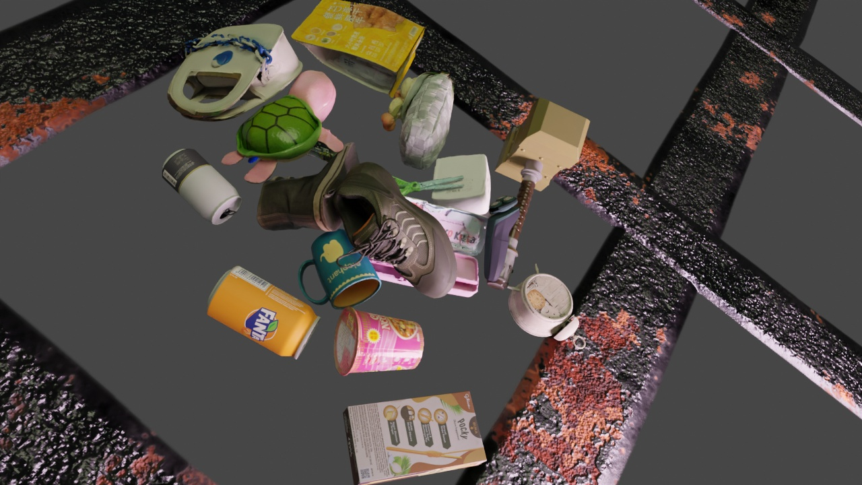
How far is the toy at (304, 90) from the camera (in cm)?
99.1
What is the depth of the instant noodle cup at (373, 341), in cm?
89.4
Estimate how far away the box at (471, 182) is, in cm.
109.6
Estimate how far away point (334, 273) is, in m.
0.896
